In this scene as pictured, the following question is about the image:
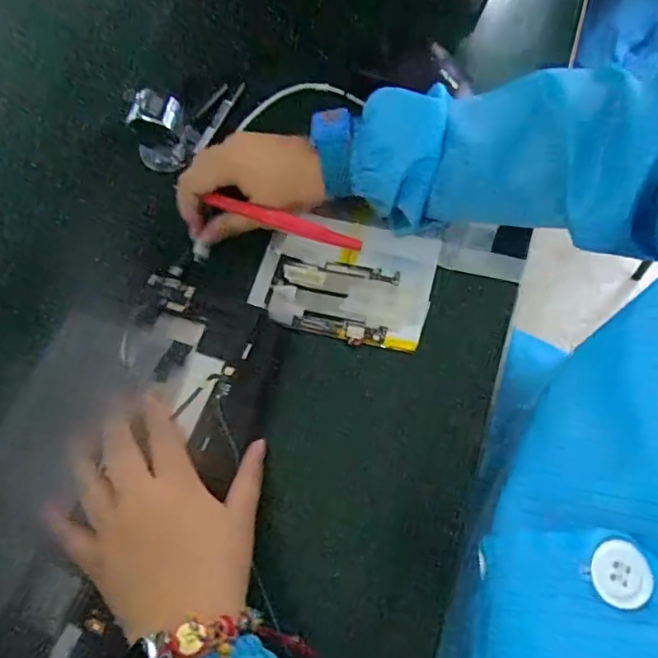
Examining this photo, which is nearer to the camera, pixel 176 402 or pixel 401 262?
pixel 176 402

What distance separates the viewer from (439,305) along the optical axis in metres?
0.38

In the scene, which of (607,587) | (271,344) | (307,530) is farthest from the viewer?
(271,344)

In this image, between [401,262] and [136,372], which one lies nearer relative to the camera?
[136,372]

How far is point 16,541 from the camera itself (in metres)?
0.32

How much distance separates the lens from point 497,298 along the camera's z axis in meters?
0.38

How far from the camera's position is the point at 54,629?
300 mm

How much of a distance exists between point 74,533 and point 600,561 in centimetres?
26.4

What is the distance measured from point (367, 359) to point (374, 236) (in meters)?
0.10

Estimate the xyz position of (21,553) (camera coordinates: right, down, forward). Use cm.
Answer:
(-18.1, 13.3, 31.6)

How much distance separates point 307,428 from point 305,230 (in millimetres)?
134

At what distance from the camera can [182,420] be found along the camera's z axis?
0.34 m

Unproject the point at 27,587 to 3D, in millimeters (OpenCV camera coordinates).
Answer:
(-173, 149, 308)

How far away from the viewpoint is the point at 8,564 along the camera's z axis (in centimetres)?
31.2

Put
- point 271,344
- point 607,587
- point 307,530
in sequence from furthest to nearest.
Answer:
1. point 271,344
2. point 307,530
3. point 607,587

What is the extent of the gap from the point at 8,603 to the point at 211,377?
16.8cm

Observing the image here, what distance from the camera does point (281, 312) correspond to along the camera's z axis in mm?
383

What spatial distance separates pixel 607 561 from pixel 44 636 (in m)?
0.29

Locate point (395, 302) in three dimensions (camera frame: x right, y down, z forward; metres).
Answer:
(0.047, -0.019, 0.378)

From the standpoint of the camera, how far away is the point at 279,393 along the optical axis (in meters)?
0.35

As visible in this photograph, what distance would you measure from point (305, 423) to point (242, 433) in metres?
0.04

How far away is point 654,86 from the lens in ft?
2.35

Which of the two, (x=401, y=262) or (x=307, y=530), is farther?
(x=401, y=262)
